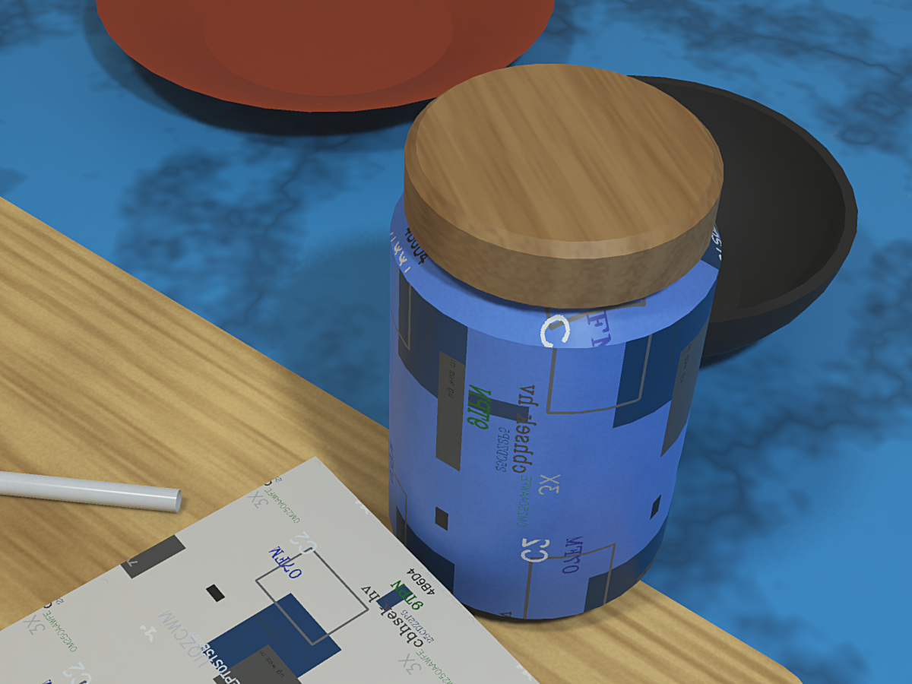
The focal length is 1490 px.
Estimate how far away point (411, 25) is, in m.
0.478
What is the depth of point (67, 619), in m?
0.291
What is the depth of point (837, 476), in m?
0.349
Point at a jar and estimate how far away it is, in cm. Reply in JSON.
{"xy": [546, 332], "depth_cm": 25.5}
